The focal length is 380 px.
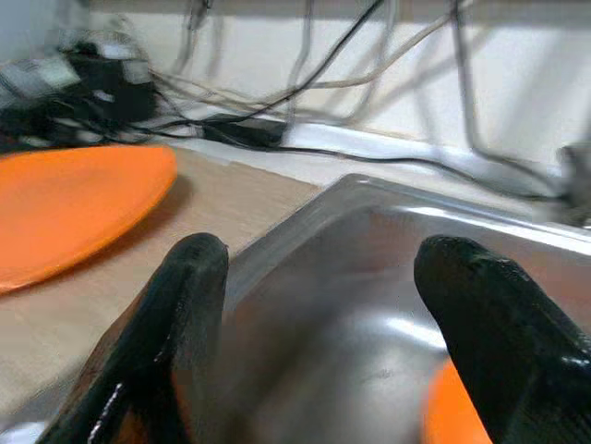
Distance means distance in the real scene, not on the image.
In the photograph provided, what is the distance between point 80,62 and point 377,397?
2.227 feet

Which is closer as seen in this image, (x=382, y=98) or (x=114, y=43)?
(x=382, y=98)

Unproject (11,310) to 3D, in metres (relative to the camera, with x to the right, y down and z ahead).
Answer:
(-0.189, 0.063, 0.244)

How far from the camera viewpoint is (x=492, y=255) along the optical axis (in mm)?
79

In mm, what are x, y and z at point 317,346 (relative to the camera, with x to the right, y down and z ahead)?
(24, 146, 412)

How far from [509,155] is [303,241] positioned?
28.9cm

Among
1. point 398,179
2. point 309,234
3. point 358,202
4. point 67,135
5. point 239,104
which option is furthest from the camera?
point 239,104

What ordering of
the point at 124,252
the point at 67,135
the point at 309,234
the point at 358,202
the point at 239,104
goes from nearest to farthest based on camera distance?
1. the point at 124,252
2. the point at 309,234
3. the point at 358,202
4. the point at 67,135
5. the point at 239,104

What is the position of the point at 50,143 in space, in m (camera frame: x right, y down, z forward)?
(-0.345, -0.101, 0.516)

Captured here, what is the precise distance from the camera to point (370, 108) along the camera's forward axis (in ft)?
1.69

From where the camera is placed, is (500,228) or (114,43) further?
(114,43)

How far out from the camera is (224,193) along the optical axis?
0.43 meters

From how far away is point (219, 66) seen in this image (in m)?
0.62

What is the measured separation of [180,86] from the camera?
672 millimetres

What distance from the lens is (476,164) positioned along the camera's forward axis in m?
0.46

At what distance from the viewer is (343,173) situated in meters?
0.49

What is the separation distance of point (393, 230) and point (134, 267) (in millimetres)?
272

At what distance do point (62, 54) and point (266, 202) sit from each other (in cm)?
49.1

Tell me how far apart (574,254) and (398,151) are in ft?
0.78

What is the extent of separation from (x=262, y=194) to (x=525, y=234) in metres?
0.28

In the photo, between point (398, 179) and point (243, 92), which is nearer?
point (398, 179)

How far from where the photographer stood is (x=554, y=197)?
0.42m

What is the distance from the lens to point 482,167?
460mm
